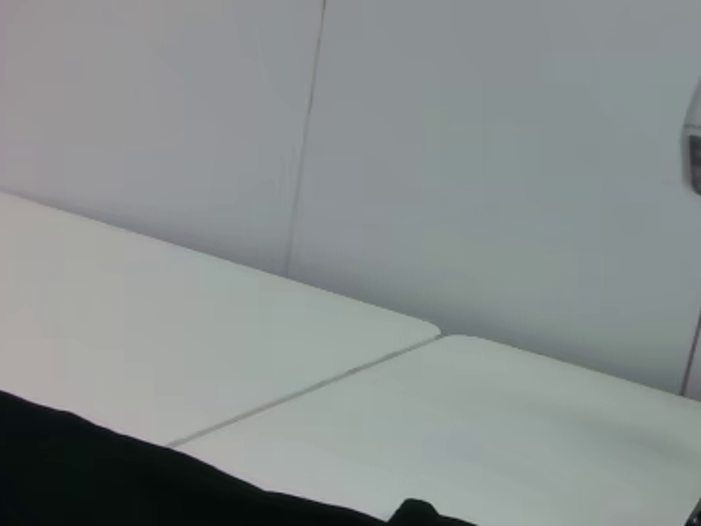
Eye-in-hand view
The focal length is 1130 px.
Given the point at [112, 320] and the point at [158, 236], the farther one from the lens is the point at [158, 236].
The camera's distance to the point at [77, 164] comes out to 1.038 meters.
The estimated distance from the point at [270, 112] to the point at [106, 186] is 0.180 meters.
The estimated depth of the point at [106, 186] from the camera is 1.028 meters.
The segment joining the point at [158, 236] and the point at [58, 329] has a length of 0.277 meters.
